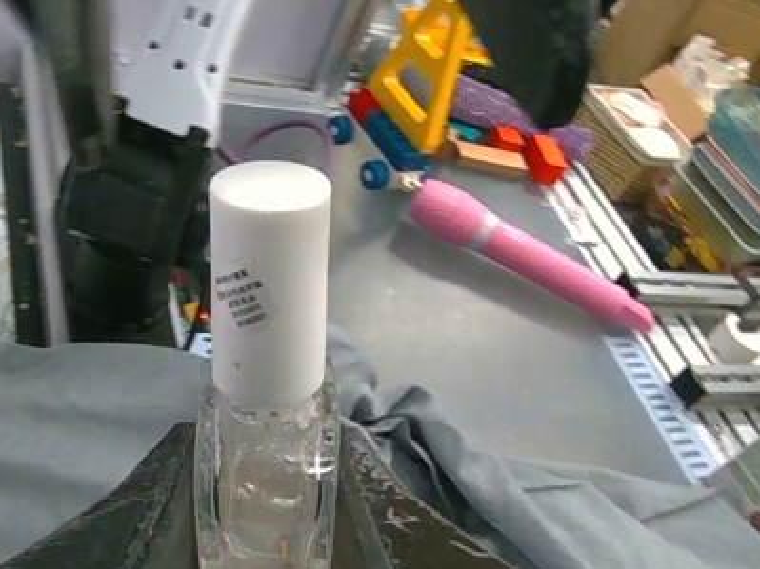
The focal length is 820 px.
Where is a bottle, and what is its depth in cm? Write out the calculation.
Position in the image: (265, 427)
Opposite edges: (206, 389), (331, 395)
Size in pixels = √((331 − 206)² + (395 − 389)²) = 125 px
Real size ≈ 1.8 cm
Depth = focal length × real size ÷ size in pixels = 820 × 1.8 ÷ 125 = 11.8 cm
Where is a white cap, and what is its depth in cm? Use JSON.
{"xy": [265, 195], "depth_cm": 10.0}
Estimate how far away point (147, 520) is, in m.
0.096
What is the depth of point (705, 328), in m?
0.768
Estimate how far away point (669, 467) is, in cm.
63.2
